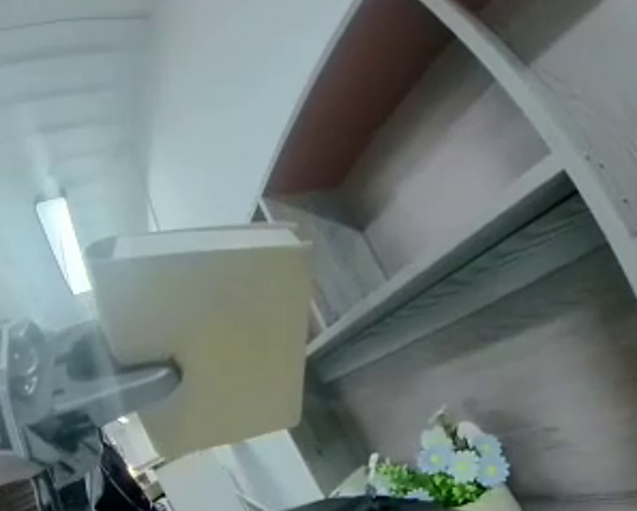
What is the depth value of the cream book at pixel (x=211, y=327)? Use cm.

The camera is 24.2 centimetres from the cream book at pixel (x=211, y=327).

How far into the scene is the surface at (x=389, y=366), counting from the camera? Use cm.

Approximately 49.7 centimetres.

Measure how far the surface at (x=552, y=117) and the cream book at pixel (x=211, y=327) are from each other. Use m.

~0.271 metres

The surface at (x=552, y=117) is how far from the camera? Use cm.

Around 16.4 centimetres.

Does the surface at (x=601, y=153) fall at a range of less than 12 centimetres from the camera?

Nope

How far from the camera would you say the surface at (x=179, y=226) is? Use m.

The surface at (x=179, y=226) sits about 1.462 metres away.

